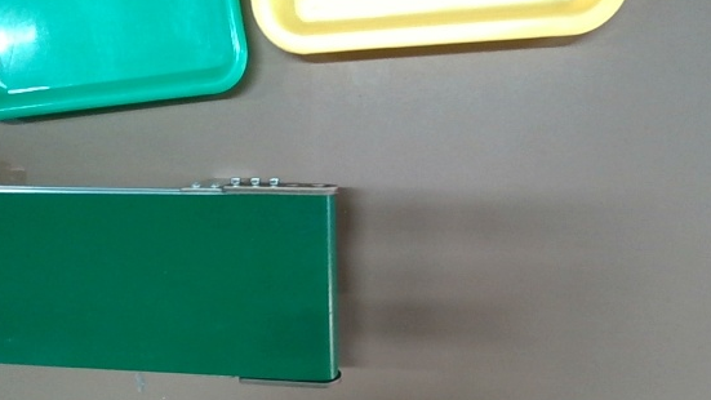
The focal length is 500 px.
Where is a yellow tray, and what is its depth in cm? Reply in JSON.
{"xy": [440, 0], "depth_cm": 36.9}
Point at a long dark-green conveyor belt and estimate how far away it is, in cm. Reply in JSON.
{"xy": [143, 283], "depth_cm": 38.7}
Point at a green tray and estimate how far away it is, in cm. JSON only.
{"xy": [93, 25], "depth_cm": 39.9}
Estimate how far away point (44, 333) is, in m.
0.408
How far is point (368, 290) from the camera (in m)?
0.446
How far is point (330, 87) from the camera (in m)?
0.397
